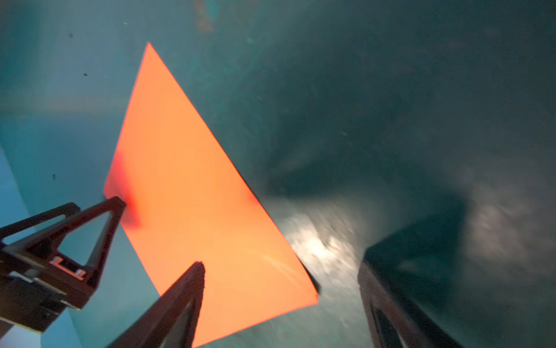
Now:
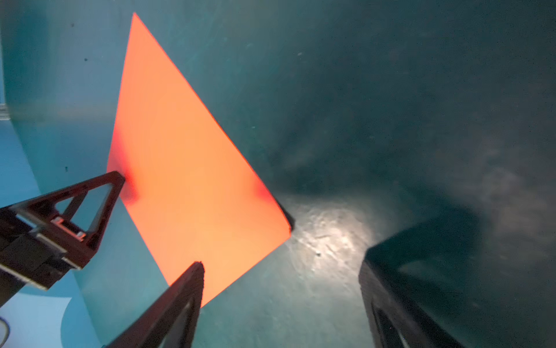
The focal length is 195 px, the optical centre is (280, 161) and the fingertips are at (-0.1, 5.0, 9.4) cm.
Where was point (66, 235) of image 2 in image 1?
[65, 275]
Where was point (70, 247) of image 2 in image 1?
[69, 289]
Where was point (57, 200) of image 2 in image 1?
[56, 238]
